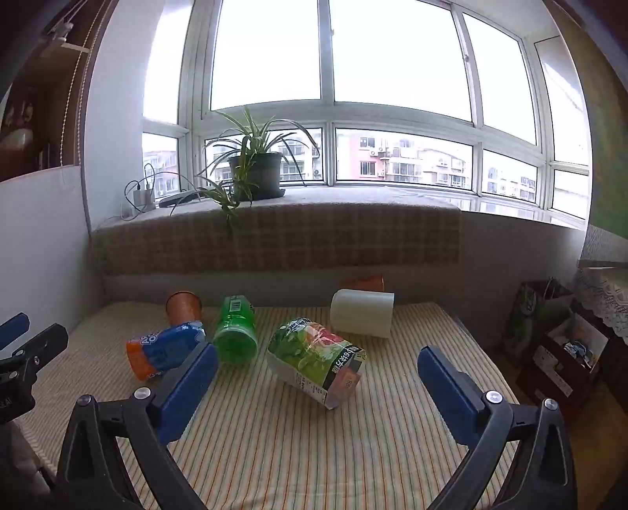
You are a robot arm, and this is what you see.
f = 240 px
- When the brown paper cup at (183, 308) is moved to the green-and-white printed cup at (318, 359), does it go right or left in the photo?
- Right
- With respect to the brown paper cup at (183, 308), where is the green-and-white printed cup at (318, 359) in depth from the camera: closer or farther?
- Closer
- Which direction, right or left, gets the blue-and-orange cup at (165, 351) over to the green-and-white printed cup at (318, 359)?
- Right
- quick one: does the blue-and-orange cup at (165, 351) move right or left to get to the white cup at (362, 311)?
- Right
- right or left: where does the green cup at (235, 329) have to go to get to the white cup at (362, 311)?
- Right
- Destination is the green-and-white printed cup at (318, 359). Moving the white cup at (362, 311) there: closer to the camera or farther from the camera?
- Closer
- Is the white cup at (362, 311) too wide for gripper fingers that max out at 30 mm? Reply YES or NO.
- YES
